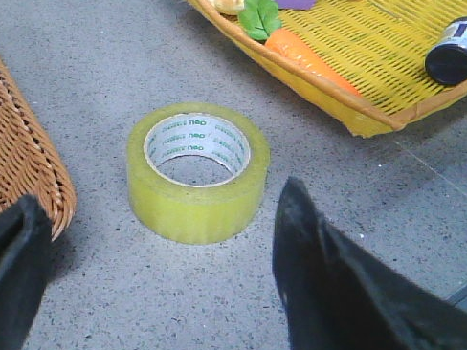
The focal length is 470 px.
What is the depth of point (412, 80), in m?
0.497
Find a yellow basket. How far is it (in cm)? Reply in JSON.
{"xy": [376, 38], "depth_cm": 56.0}
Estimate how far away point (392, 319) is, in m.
0.070
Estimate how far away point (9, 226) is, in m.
0.093
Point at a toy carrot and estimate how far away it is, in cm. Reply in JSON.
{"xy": [261, 24], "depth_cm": 51.5}
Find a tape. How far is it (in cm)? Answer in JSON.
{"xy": [187, 213], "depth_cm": 32.9}
